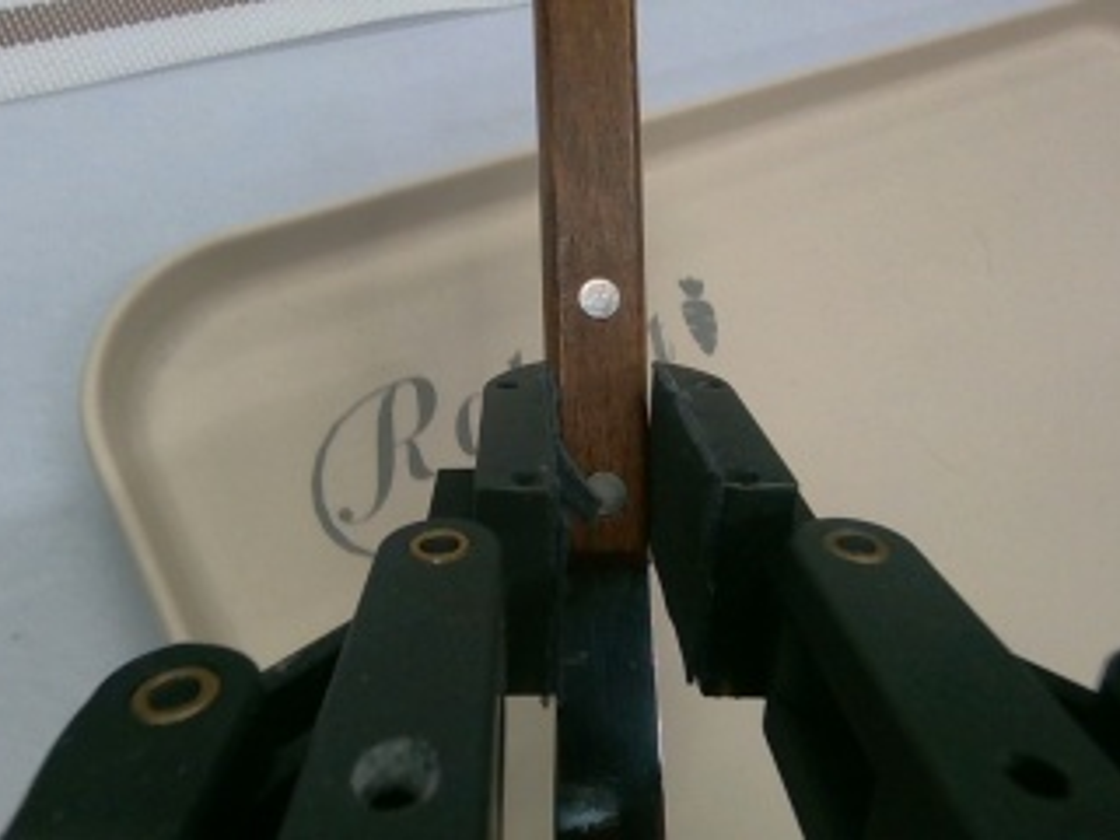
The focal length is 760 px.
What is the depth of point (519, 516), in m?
0.076
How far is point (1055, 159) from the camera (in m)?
0.241
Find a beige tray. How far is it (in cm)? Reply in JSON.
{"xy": [960, 218], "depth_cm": 21.6}
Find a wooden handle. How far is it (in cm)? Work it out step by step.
Location: (603, 246)
Opposite edges: (543, 283), (641, 280)
Span in pixels = √((641 - 543)² + (283 - 280)²) = 98 px
Actual span ≈ 1.3 cm
Distance from the camera = focal length × actual span / span in pixels = 760 × 1.3 / 98 = 10.1 cm
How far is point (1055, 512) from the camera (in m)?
0.181
